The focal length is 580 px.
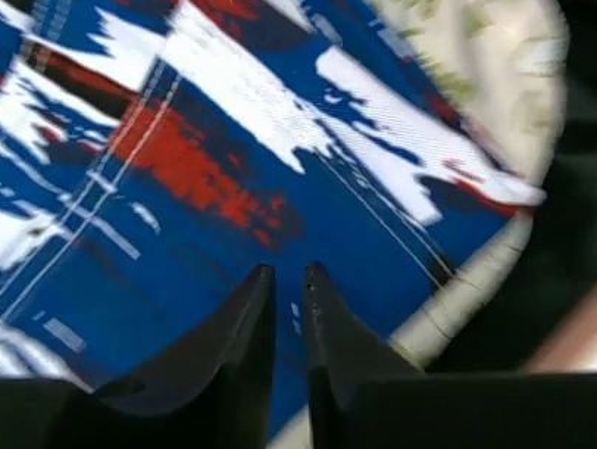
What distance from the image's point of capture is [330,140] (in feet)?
0.60

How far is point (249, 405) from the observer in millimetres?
100

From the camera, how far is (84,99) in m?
0.19

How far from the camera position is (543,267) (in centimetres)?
20.9

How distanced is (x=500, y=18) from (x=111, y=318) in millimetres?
175

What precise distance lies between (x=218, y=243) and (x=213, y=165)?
0.03m

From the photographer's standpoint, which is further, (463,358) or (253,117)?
(463,358)

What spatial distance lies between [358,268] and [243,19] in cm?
8.7

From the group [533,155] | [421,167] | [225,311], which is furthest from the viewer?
[533,155]

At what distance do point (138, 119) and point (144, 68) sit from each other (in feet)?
0.06

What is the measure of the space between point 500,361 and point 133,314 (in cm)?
13.2

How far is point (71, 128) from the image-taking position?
0.638 ft

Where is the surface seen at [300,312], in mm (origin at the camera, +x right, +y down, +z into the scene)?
(1, 30, 200)

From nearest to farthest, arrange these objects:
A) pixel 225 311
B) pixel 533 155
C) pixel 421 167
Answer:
pixel 225 311 → pixel 421 167 → pixel 533 155

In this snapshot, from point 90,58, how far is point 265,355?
117 millimetres

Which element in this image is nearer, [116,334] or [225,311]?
[225,311]

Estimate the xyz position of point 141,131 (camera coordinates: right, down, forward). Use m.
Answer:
(-0.051, -0.031, 0.191)

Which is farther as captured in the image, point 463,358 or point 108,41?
point 463,358

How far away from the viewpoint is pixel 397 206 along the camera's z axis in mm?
185

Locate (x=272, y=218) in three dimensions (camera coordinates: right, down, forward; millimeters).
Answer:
(-8, -2, 191)

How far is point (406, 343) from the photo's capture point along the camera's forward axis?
210 mm

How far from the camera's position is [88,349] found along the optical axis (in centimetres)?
20.6

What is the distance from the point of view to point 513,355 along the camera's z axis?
0.674 feet
